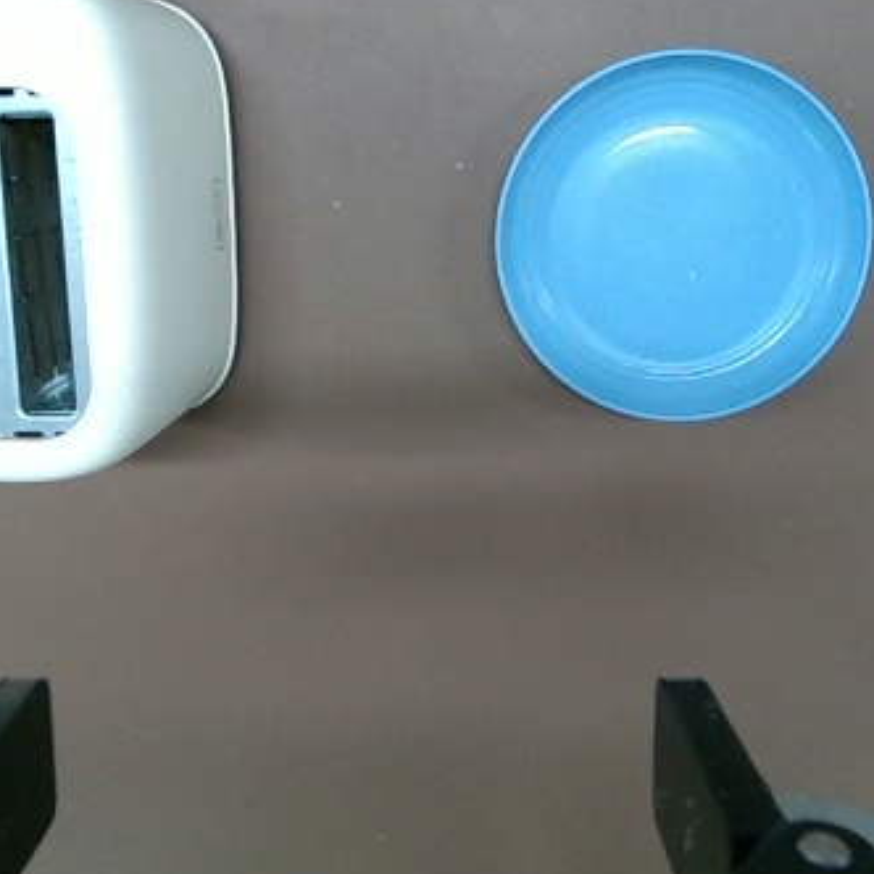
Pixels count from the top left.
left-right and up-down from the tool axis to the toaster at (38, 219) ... Left: 0.159 m, up: 0.079 m.
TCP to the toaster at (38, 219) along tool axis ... 0.291 m.
